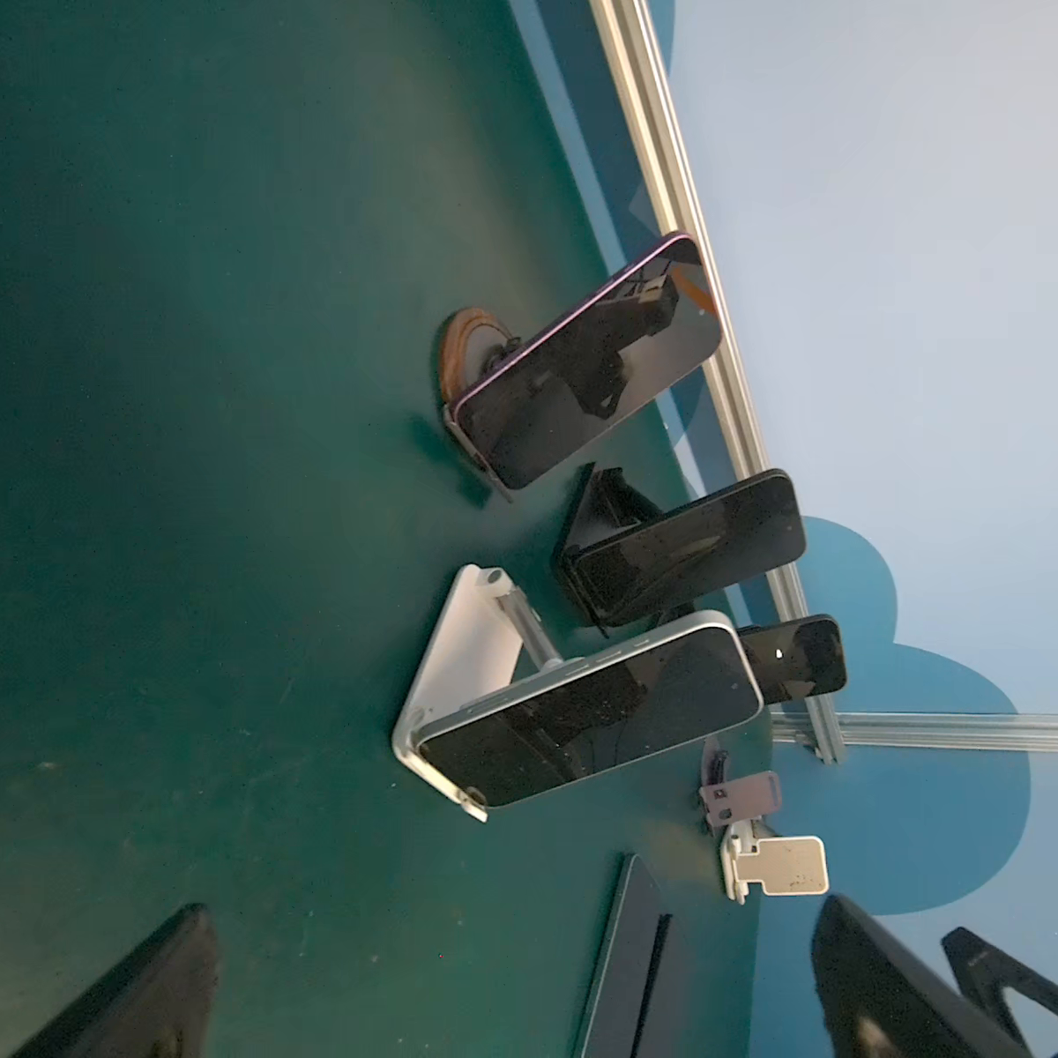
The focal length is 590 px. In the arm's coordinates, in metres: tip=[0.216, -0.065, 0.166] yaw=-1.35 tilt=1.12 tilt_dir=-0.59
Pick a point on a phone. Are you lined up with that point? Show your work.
Phone: at (643, 332)
Where the gripper would land, going straight down: (99, 804)
Error right in the picture ≈ 0.173 m
Error up in the picture ≈ 0.196 m
Picture right, in the arm's axes = (cos(yaw), sin(yaw)) = (cos(-1.35), sin(-1.35)) = (0.219, -0.976)
Picture up, in the arm's axes = (-sin(yaw), cos(yaw)) = (0.976, 0.219)
Move = error right × picture right + error up × picture up = 0.173 × (0.219, -0.976) + 0.196 × (0.976, 0.219) = (0.229, -0.126) m
New position = tip + move = (0.216, -0.065) + (0.229, -0.126) = (0.445, -0.191) m
Distance to move = √(0.229² + (-0.126)²) = 0.261 m
Lined up (within 0.02 m)? 0.261 ≥ 0.02, so no
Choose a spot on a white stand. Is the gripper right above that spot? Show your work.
White stand: at (489, 622)
Where the gripper would land, going straight down: (99, 804)
Error right in the picture ≈ 0.176 m
Error up in the picture ≈ 0.065 m
Picture right, in the arm's axes = (cos(yaw), sin(yaw)) = (cos(-1.35), sin(-1.35)) = (0.219, -0.976)
Picture up, in the arm's axes = (-sin(yaw), cos(yaw)) = (0.976, 0.219)
Move = error right × picture right + error up × picture up = 0.176 × (0.219, -0.976) + 0.065 × (0.976, 0.219) = (0.102, -0.158) m
New position = tip + move = (0.216, -0.065) + (0.102, -0.158) = (0.318, -0.223) m
Distance to move = √(0.102² + (-0.158)²) = 0.188 m
Lined up (within 0.02 m)? 0.188 ≥ 0.02, so no
